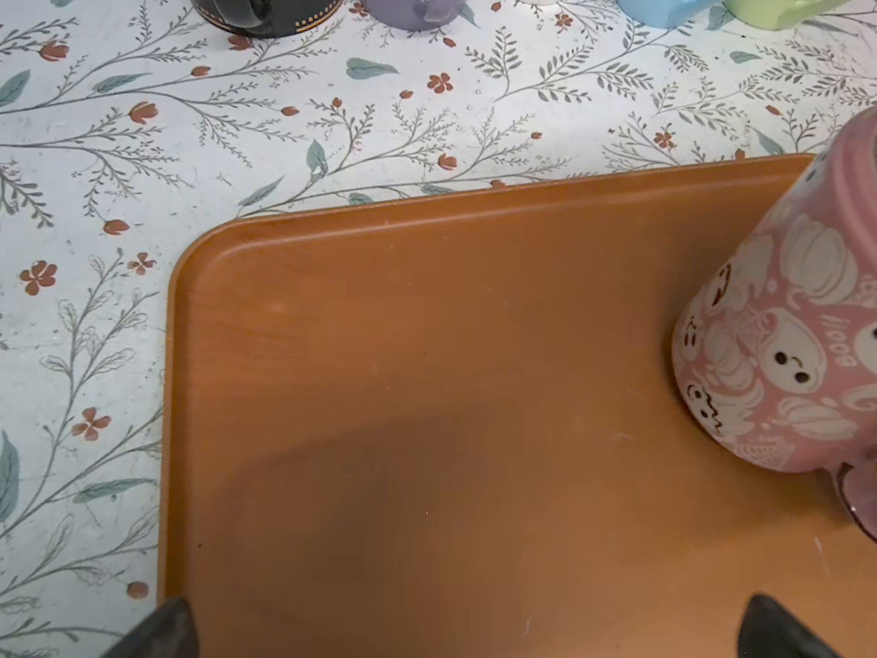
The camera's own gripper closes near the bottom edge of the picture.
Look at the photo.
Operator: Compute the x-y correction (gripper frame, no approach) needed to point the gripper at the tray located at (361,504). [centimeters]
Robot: The gripper should go 4.1 centimeters left and 7.7 centimeters down.
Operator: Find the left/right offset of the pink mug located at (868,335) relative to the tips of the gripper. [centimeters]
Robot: That's 11.7 centimeters right.
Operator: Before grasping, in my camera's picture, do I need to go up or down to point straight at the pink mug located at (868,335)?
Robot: Needs to go up.
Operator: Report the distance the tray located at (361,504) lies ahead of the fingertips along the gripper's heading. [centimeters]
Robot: 10.7 centimeters along the approach axis.
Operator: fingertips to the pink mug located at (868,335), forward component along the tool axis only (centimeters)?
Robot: Approximately 7.6 centimeters.
